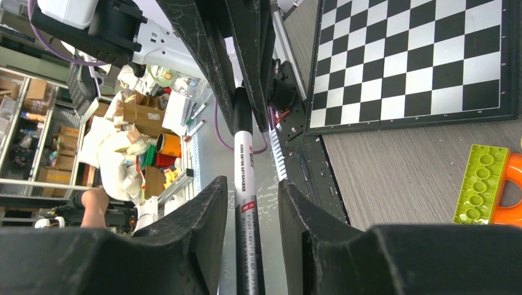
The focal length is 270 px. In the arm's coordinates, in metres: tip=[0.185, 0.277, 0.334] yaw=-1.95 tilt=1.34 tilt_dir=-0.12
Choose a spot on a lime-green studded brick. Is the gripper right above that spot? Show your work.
Lime-green studded brick: pixel (482, 180)
Going straight down, the gripper lands at: (427, 219)
Gap right in the picture ≈ 0.067 m
Gap up in the picture ≈ 0.036 m
Picture right, in the arm's axes = (cos(yaw), sin(yaw)) = (cos(-1.95), sin(-1.95)) = (-0.370, -0.929)
Picture up, in the arm's axes = (-sin(yaw), cos(yaw)) = (0.929, -0.370)
Move = gap right * picture right + gap up * picture up = 0.067 * (-0.370, -0.929) + 0.036 * (0.929, -0.370) = (0.009, -0.076) m
New position = tip + move = (0.185, 0.277) + (0.009, -0.076) = (0.194, 0.201) m
Length of the move = sqrt(0.009^2 + (-0.076)^2) = 0.077 m
Lined up (within 0.02 m)? 0.077 >= 0.02, so no
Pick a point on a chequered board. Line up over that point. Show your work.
Chequered board: pixel (410, 69)
Going straight down, the gripper lands at: (427, 219)
Gap right in the picture ≈ 0.023 m (measured parallel to the ground, though from here the point appears left of the landing spot)
Gap up in the picture ≈ 0.219 m
Picture right, in the arm's axes = (cos(yaw), sin(yaw)) = (cos(-1.95), sin(-1.95)) = (-0.370, -0.929)
Picture up, in the arm's axes = (-sin(yaw), cos(yaw)) = (0.929, -0.370)
Move = gap right * picture right + gap up * picture up = 0.023 * (-0.370, -0.929) + 0.219 * (0.929, -0.370) = (0.195, -0.102) m
New position = tip + move = (0.185, 0.277) + (0.195, -0.102) = (0.380, 0.175) m
Length of the move = sqrt(0.195^2 + (-0.102)^2) = 0.220 m
Lined up before moving (within 0.02 m)? 0.220 >= 0.02, so no
